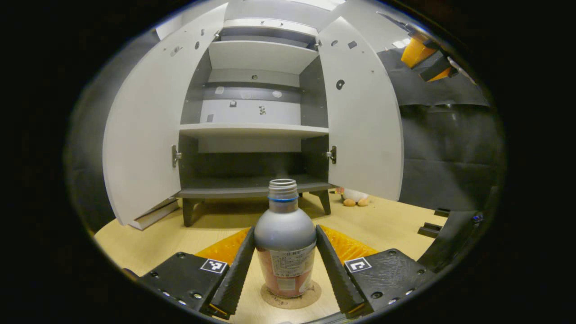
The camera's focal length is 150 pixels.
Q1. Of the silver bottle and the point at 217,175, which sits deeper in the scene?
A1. the point at 217,175

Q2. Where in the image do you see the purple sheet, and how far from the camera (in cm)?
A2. not in view

